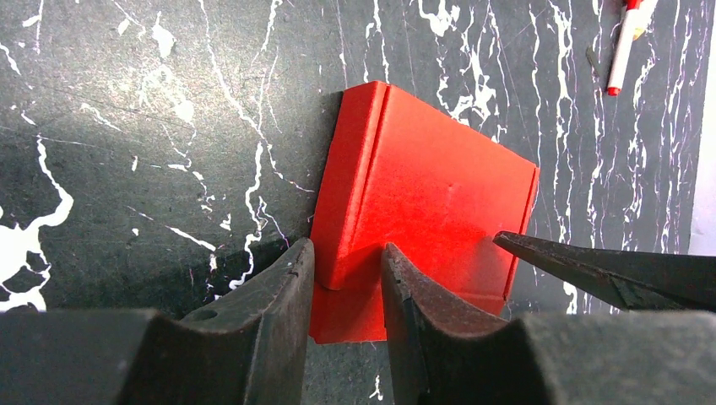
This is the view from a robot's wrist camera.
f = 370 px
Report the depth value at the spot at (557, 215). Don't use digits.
twenty-nine centimetres
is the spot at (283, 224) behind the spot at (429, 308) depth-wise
yes
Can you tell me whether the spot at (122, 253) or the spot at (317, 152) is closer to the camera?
the spot at (122, 253)
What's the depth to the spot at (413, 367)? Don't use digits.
seven centimetres
